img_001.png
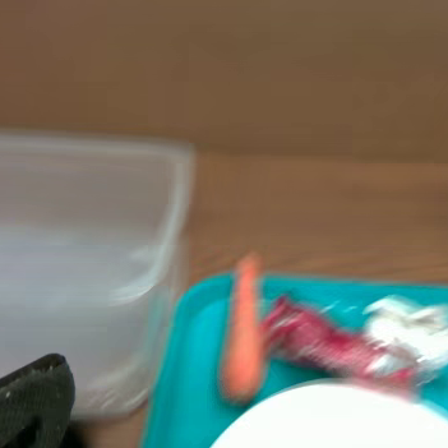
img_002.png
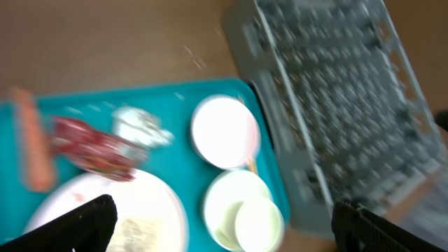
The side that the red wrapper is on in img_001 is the right.
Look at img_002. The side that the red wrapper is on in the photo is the left.
